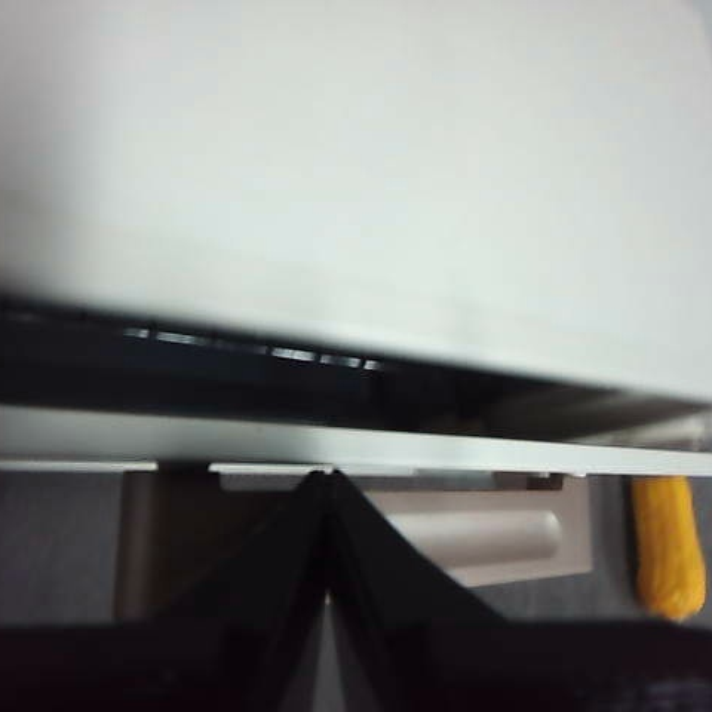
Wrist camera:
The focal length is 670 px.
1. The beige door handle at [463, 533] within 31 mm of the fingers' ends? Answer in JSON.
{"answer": false}
